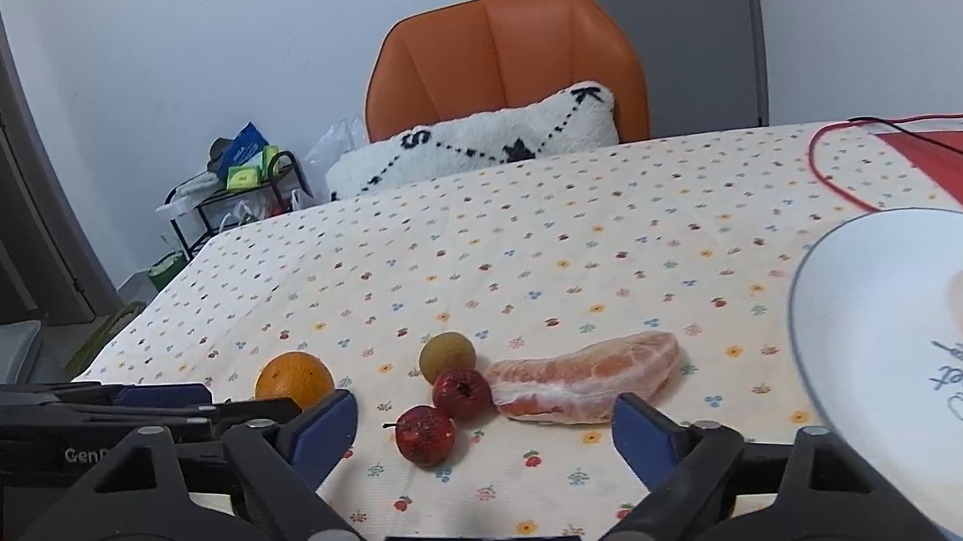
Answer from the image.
If the red fruits were pushed toward the right edge of the photo, would it get horizontally farther from the pomelo segment? -> no
In Hebrew reading order, which of the pomelo segment or the red fruits would be read first? -> the pomelo segment
